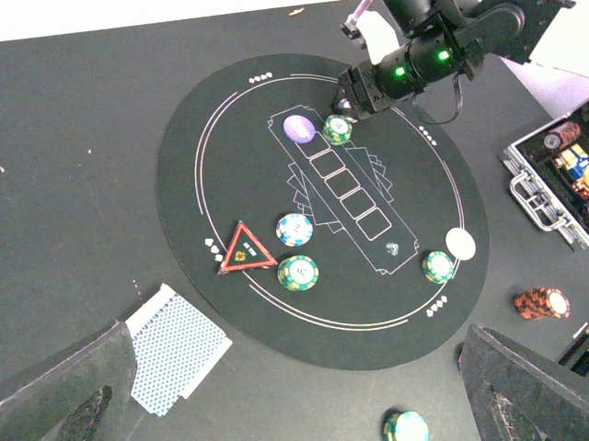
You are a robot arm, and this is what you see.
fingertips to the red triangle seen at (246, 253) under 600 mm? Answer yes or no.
yes
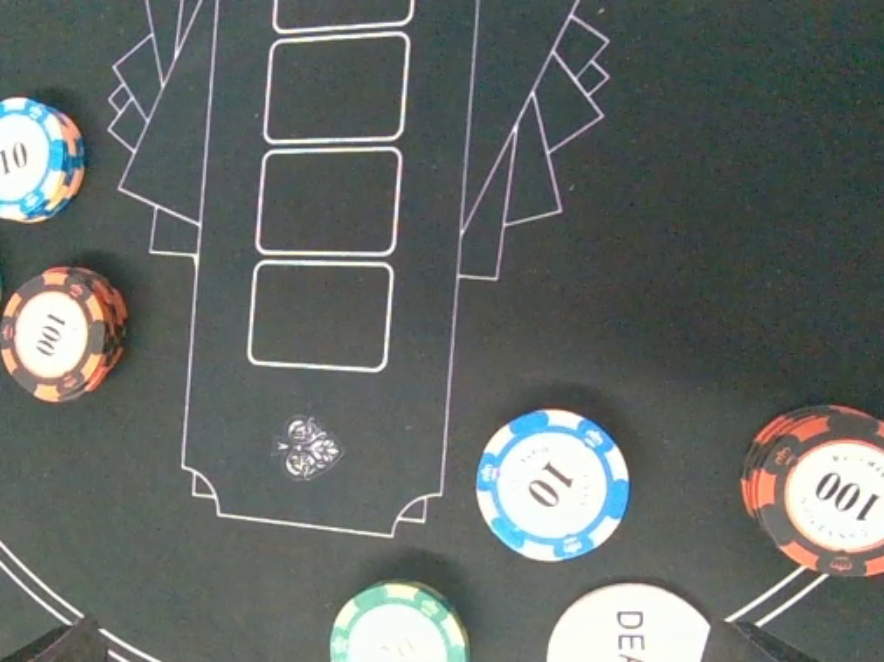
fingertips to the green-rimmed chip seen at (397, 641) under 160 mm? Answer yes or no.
yes
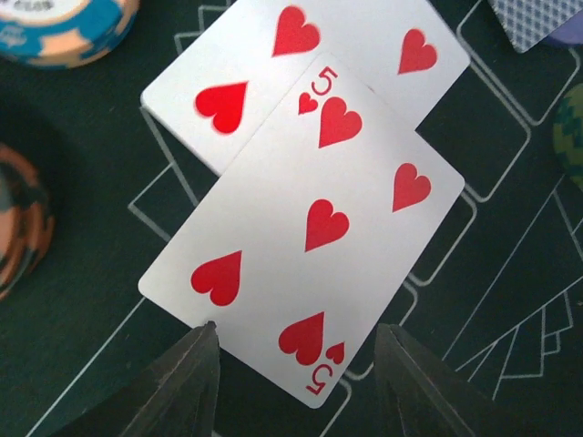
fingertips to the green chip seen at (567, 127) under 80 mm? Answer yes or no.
no
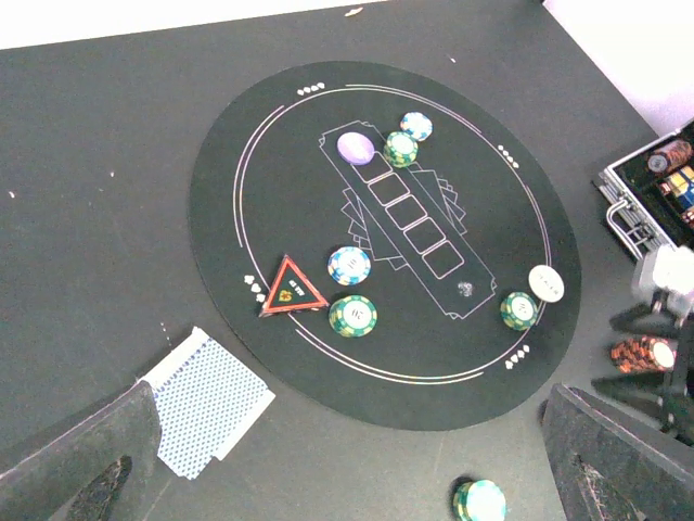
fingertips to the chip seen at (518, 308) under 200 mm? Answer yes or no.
no
